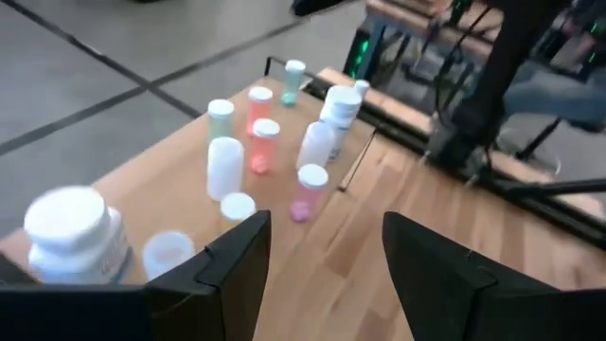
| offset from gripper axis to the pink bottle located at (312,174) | 0.004 meters to the left and 0.041 meters down |
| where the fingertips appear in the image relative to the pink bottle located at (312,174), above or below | below |
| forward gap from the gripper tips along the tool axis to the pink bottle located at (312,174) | 0.166 meters |
